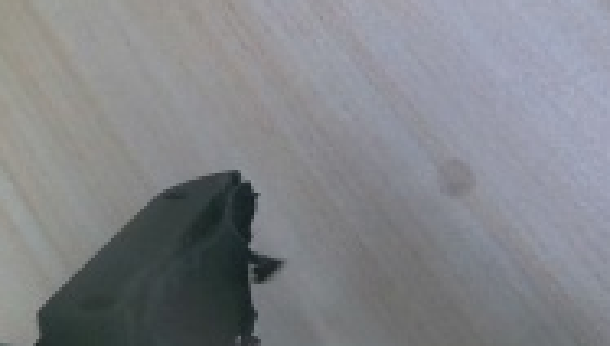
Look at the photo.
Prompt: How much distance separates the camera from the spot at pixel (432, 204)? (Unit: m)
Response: 0.116 meters

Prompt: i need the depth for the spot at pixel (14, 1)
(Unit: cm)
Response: 15.6 centimeters

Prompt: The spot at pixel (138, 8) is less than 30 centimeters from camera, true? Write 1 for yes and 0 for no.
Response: 1

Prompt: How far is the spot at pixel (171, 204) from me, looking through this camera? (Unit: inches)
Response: 3.6 inches

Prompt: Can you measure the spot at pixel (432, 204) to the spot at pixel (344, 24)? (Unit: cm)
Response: 3.8 centimeters

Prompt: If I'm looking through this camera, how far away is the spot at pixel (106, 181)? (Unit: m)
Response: 0.138 meters

